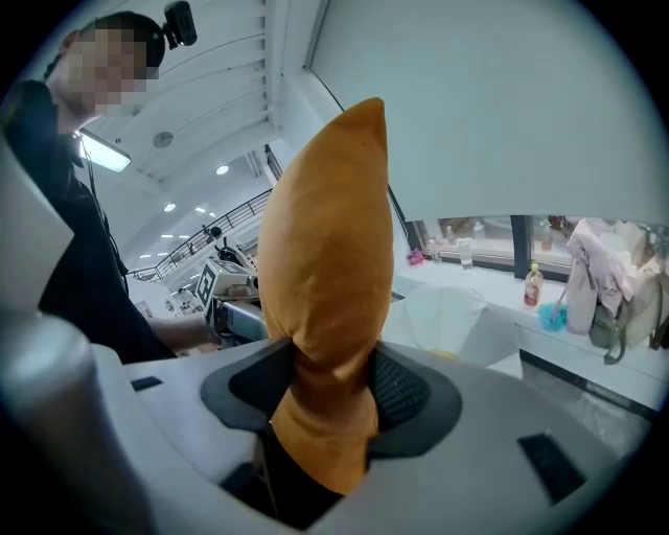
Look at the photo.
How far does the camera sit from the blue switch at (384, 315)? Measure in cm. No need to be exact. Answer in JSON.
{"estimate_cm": null}
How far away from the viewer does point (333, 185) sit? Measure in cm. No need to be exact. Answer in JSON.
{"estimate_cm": 8}
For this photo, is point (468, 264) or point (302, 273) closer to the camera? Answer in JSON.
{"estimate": "point (302, 273)"}
